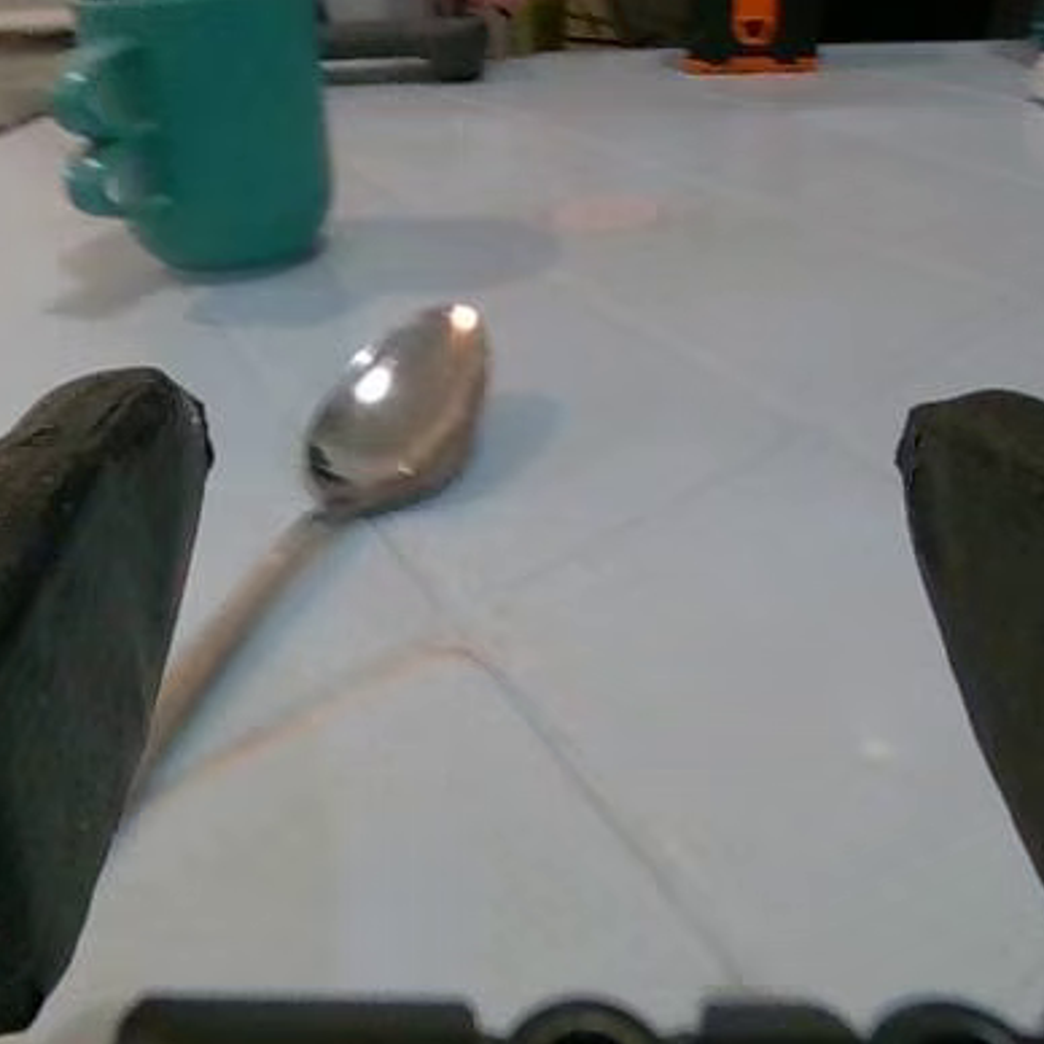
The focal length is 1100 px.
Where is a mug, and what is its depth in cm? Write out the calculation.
Location: (189, 87)
Opposite edges: (81, 134), (325, 114)
Span in pixels = √((325 - 81)² + (134 - 114)²) = 245 px
True span ≈ 8.1 cm
Depth = focal length × true span / span in pixels = 1100 × 8.1 / 245 = 36.4 cm
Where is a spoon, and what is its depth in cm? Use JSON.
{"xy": [391, 431], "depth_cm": 25.0}
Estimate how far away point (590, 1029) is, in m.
0.051
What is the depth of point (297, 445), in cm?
27.8
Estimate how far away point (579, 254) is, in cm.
39.1
